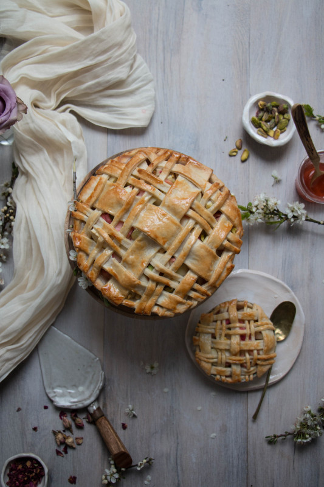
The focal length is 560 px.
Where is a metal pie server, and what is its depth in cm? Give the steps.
Pixel: (78, 384)
Opposite edges: (46, 332), (126, 467)
Apparent span = sqrt((126 - 46)^2 + (467 - 332)^2) = 157 px
True span ≈ 22.4 cm
Depth = focal length * true span / apparent span = 560 * 22.4 / 157 = 79.9 cm
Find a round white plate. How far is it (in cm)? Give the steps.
Pixel: (268, 302)
Opposite edges: (231, 273), (284, 376)
Apparent span = sqrt((284 - 231)^2 + (376 - 273)^2) = 116 px
True span ≈ 16.9 cm
Depth = focal length * true span / apparent span = 560 * 16.9 / 116 = 81.6 cm
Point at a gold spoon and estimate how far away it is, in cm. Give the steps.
Pixel: (280, 333)
Opposite edges: (255, 419), (289, 301)
Apparent span = sqrt((289 - 255)^2 + (419 - 301)^2) = 123 px
True span ≈ 17.7 cm
Depth = focal length * true span / apparent span = 560 * 17.7 / 123 = 80.6 cm
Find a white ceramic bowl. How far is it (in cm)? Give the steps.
Pixel: (252, 111)
Opposite edges: (255, 95), (280, 145)
Apparent span = sqrt((280 - 255)^2 + (145 - 95)^2) = 56 px
True span ≈ 8.2 cm
Depth = focal length * true span / apparent span = 560 * 8.2 / 56 = 82.0 cm
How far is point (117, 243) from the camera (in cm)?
65.1
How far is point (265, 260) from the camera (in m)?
0.827
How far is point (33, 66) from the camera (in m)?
0.782
